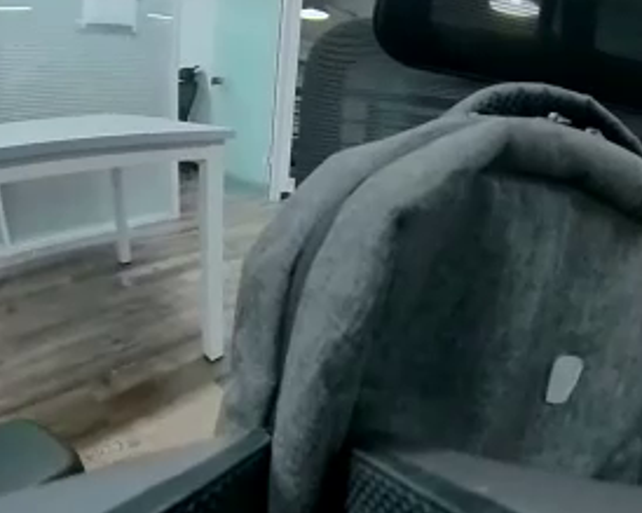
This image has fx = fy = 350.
Q: Need depth of the point at <167, 73> from the camera. Use cm. Digits only.
A: 197
Q: What distance separates the point at <317, 418> from the camera (cm)? Digits only.
A: 8
Q: Which is farther from the spot the photo was taken from, the point at <113, 219> or the point at <38, 301>?
A: point at <113, 219>
Q: Tell me the distance from the camera to the point at <537, 24>. Use cm. Digits only.
A: 25
